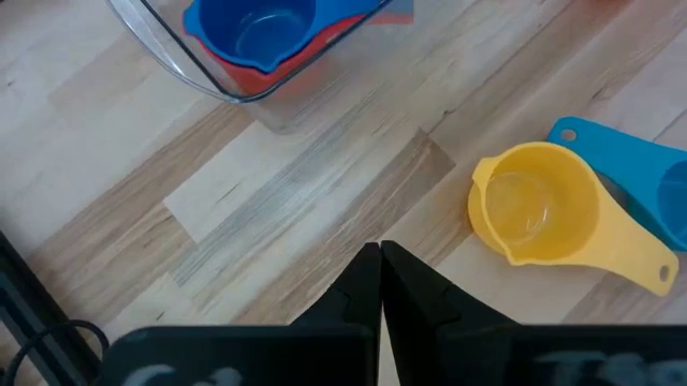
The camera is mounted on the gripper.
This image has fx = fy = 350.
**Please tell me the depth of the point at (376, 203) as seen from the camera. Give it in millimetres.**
about 262 millimetres

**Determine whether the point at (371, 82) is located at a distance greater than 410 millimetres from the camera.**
no

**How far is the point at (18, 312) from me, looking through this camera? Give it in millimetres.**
about 235 millimetres

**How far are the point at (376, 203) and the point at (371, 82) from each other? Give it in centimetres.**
about 9.7 centimetres

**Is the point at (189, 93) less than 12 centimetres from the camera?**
no

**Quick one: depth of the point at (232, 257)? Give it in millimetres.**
about 257 millimetres

